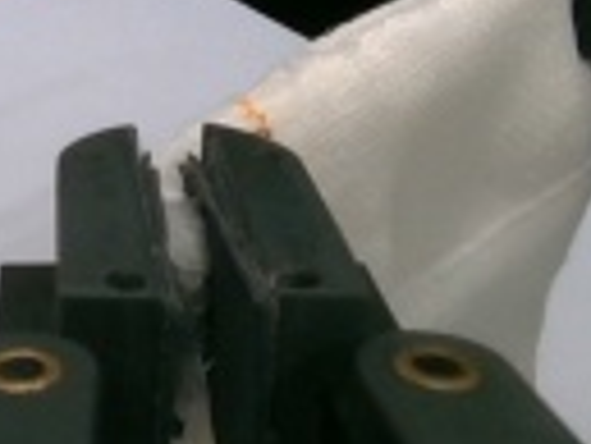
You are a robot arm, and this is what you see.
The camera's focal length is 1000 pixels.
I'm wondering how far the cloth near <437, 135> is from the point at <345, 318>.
0.080 m
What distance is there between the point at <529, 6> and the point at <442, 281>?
0.047 m
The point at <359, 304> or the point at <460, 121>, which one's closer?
the point at <359, 304>
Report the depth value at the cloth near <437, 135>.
0.154 m
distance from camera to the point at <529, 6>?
0.171 m
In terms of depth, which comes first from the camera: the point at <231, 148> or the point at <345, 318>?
the point at <345, 318>
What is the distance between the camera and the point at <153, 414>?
0.081 m
